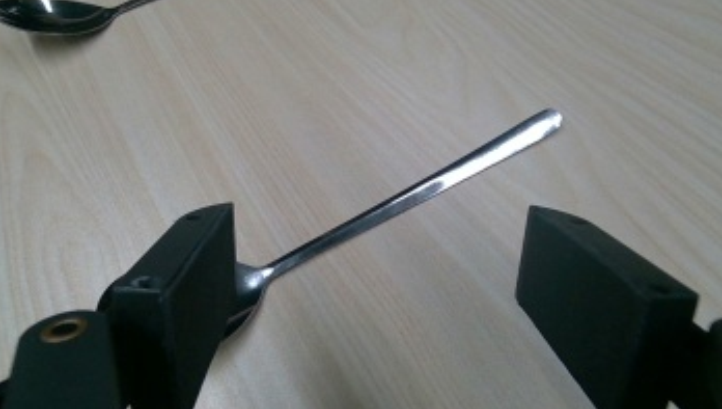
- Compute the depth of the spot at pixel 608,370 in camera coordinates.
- The spot at pixel 608,370 lies at roughly 7.7 centimeters from the camera.
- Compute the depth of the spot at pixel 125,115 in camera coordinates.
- The spot at pixel 125,115 lies at roughly 19.4 centimeters from the camera.
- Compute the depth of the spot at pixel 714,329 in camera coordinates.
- The spot at pixel 714,329 lies at roughly 6.8 centimeters from the camera.
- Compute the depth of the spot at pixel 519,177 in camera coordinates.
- The spot at pixel 519,177 lies at roughly 17.8 centimeters from the camera.
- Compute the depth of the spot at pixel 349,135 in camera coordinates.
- The spot at pixel 349,135 lies at roughly 18.8 centimeters from the camera.
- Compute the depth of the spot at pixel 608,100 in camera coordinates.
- The spot at pixel 608,100 lies at roughly 19.7 centimeters from the camera.
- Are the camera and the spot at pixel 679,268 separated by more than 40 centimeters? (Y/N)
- N.
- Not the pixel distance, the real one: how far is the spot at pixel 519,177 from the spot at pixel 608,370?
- The segment joining the spot at pixel 519,177 and the spot at pixel 608,370 has a length of 11.0 centimeters.
